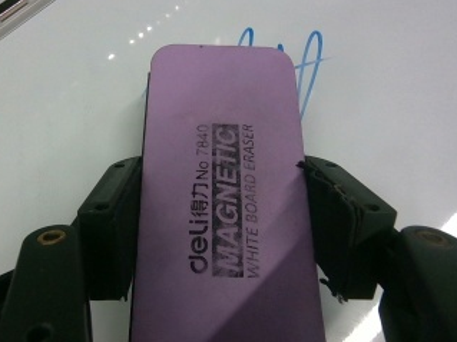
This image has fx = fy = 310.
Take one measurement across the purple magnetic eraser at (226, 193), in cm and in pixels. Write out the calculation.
Real size ≈ 4.3 cm
Endpoints: (142, 193), (305, 193)
Apparent size = 305 − 142 = 163 px
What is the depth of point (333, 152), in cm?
12.4
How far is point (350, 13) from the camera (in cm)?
14.8
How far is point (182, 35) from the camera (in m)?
0.15
